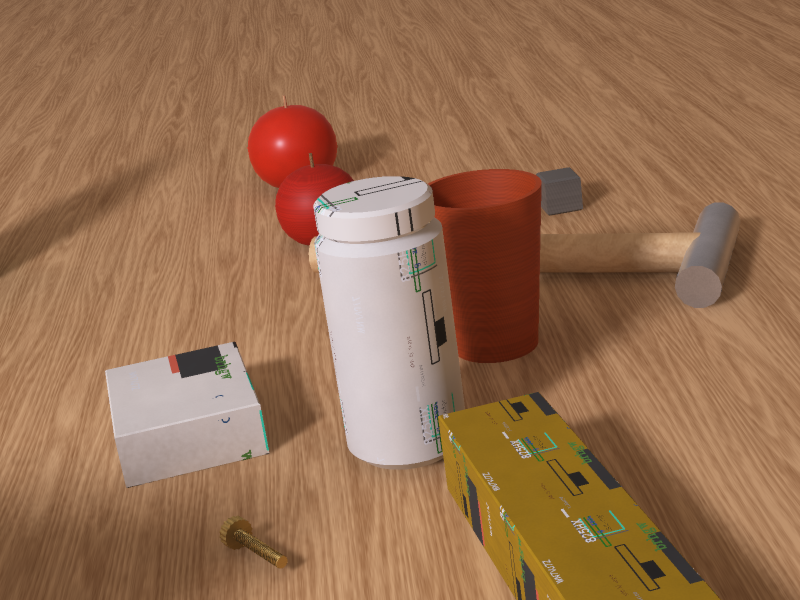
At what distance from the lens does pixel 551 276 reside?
0.859 metres

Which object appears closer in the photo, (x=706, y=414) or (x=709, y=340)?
(x=706, y=414)

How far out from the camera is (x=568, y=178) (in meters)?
0.959

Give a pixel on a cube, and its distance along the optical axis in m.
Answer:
(560, 191), 0.961 m

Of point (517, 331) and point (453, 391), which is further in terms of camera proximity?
point (517, 331)

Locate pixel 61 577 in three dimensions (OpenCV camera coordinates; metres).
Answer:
(-0.152, 0.125, 0.602)

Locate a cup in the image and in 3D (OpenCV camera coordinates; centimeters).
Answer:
[492,260], at (5.0, -2.1, 72.0)

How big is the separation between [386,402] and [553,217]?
0.367m

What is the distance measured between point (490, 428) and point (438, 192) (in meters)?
0.205

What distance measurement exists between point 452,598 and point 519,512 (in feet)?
0.166

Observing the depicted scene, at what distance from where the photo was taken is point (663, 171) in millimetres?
1028

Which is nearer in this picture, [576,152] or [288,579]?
[288,579]

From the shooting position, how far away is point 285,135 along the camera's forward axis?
3.511 ft

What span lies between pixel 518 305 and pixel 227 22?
4.222 feet

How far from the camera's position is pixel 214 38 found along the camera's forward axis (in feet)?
5.953

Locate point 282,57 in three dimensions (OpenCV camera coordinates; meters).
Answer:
(-0.143, -0.295, 1.633)

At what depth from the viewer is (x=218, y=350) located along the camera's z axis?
743mm

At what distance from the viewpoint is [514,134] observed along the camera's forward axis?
117.9cm

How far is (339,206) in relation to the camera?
0.614 metres
